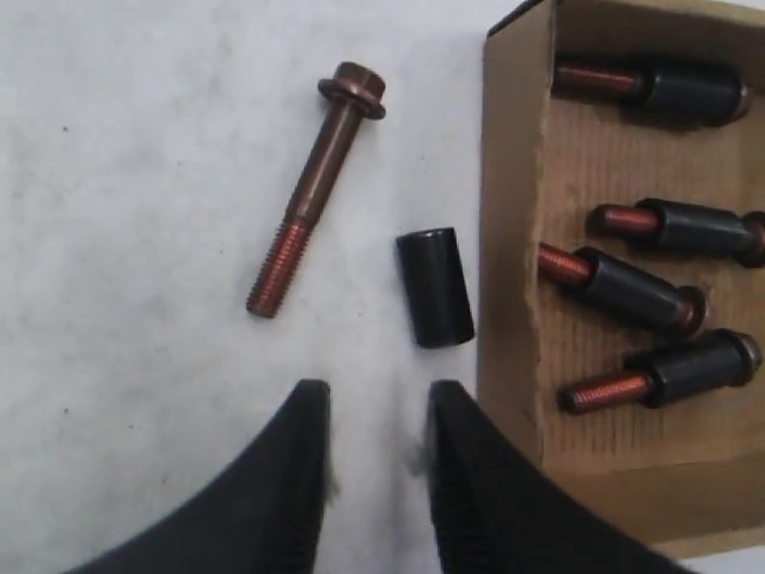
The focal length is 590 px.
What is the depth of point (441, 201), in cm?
18.0
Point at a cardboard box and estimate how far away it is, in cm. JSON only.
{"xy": [508, 217], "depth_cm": 16.4}
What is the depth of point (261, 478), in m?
0.080
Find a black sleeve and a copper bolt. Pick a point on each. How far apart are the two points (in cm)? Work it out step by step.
Black sleeve: pixel (434, 287), depth ≈ 16.3 cm
Copper bolt: pixel (318, 191), depth ≈ 15.7 cm
Offset across the image ≈ 4.1 cm
Depth offset = 16.3 - 15.7 = 0.6 cm
Distance = sqrt(offset across the image^2 + depth offset^2) = sqrt(4.1^2 + 0.6^2) = 4.1 cm
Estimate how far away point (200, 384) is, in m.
0.156
